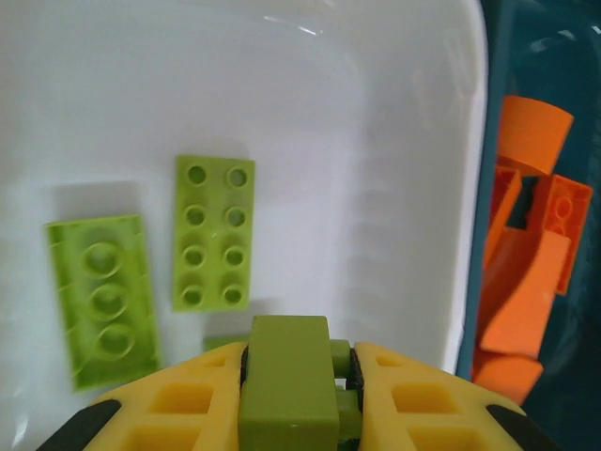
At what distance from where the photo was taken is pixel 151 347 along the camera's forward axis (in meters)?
0.145

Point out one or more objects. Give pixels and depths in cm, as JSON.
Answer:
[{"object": "lime green brick", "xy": [286, 371], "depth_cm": 7.4}]

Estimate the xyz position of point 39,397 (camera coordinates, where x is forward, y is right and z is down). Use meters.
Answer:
(0.141, -0.099, 0.066)

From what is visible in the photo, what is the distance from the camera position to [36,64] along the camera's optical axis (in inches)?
5.01

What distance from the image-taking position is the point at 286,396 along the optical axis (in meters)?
0.069

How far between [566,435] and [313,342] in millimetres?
190

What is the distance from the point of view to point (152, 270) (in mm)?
153

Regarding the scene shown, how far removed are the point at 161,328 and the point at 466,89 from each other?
0.150 m

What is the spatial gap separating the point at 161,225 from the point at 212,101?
0.184 feet

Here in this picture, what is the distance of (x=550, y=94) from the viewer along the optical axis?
0.212 meters

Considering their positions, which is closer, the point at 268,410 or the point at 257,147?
the point at 268,410

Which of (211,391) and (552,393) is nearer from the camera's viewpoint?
(211,391)

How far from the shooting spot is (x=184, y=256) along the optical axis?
145 mm

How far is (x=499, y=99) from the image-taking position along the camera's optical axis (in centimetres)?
12.3

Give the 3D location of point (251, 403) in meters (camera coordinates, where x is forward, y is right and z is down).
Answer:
(0.067, -0.008, 0.032)

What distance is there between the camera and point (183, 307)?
15.0 cm

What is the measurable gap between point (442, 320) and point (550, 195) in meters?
0.122

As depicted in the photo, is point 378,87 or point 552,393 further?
point 552,393
